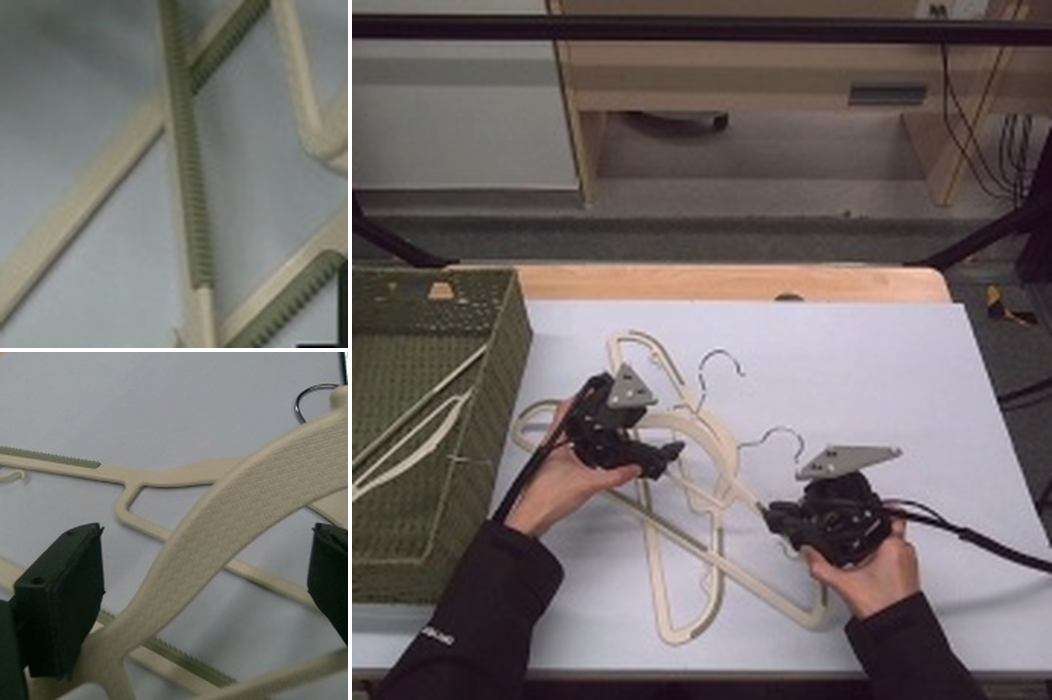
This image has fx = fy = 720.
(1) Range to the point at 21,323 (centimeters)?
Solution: 20.6cm.
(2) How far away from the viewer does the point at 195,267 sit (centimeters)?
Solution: 19.3cm.
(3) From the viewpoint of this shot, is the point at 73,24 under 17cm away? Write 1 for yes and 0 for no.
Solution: 0
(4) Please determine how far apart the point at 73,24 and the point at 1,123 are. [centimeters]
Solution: 4.3cm.
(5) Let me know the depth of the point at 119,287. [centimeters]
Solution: 20.0cm.
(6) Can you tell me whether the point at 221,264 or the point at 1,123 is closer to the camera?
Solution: The point at 221,264.
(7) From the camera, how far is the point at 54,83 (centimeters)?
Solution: 25.3cm.
